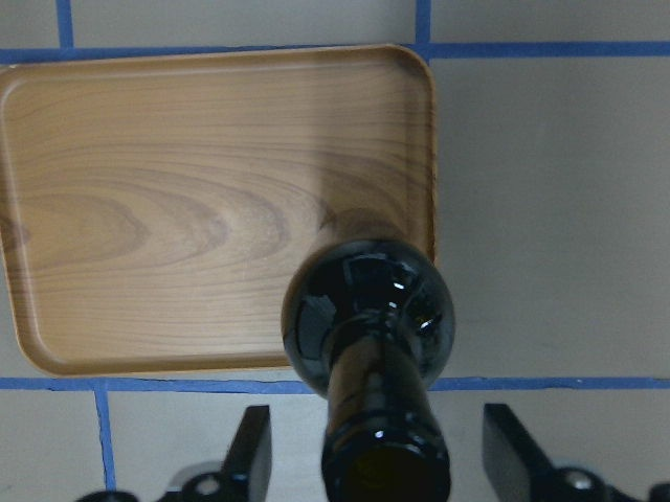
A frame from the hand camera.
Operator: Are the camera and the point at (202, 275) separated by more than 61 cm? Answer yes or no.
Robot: no
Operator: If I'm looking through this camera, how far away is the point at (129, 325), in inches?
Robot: 14.3 in
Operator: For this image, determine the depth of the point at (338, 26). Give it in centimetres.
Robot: 32.6 cm
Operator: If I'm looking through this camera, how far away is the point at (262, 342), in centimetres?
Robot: 36.5 cm
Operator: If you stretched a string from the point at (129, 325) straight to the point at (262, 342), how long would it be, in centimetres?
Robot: 10.1 cm
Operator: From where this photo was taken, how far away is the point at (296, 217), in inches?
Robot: 13.7 in
